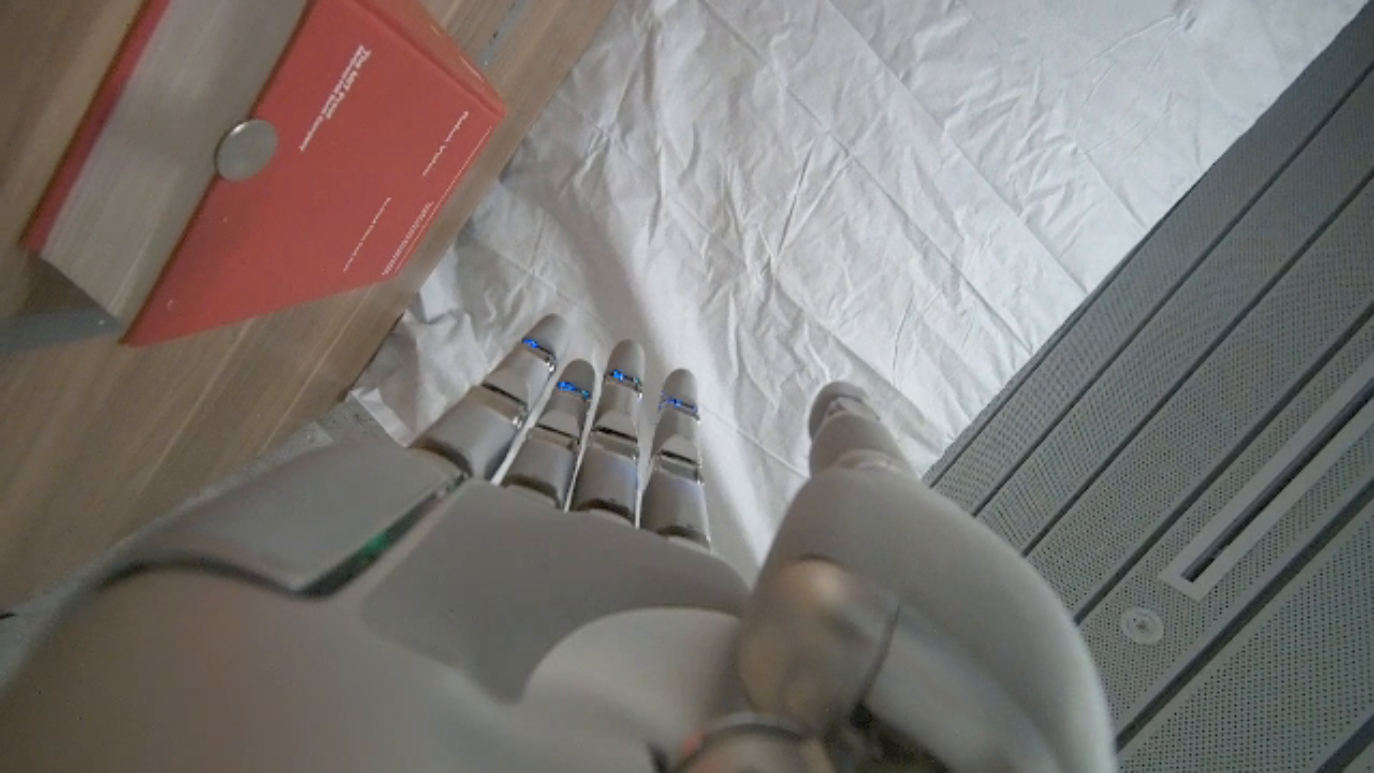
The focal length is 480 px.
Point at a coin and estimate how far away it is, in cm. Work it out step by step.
Location: (245, 149)
Edge pixels: (244, 121), (244, 179)
Span in the image = 179 - 121 = 58 px
True span ≈ 2.0 cm
Distance = focal length · true span / span in the image = 480 · 2.0 / 58 = 16.6 cm
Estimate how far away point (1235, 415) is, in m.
1.15
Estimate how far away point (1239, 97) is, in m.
0.74
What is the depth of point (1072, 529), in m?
1.28
